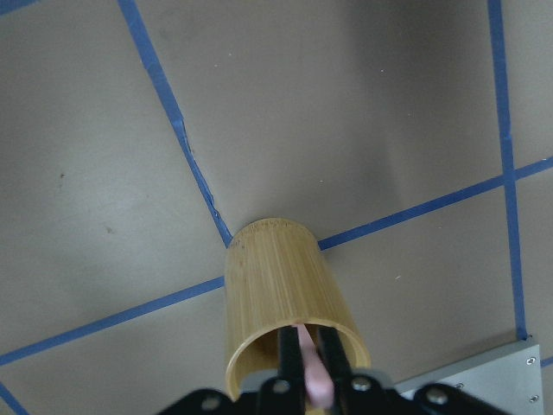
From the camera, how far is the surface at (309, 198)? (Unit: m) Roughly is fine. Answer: 0.32 m from the camera.
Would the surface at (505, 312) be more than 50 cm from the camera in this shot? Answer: No
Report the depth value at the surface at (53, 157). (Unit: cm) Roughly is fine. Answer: Close to 28 cm.
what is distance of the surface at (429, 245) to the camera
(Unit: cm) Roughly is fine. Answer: That's 35 cm.
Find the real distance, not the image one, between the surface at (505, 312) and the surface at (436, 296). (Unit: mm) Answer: My estimate is 81 mm.
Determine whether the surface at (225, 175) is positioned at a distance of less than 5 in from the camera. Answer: No
